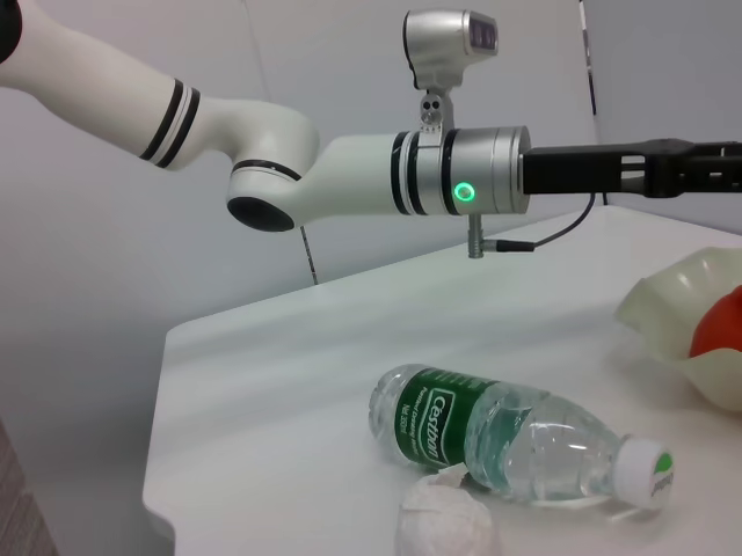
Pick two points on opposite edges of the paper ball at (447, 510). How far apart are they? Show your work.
Actual size ~ 4.2 cm
Opposite edges: (399, 510), (488, 510)
Size in the image = 488 - 399 = 89 px
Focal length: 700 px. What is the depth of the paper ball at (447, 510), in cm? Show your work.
Depth = focal length * actual size / size in the image = 700 * 4.2 / 89 = 33.0 cm
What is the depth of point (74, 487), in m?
0.869
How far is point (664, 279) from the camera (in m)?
0.512
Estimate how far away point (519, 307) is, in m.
0.668
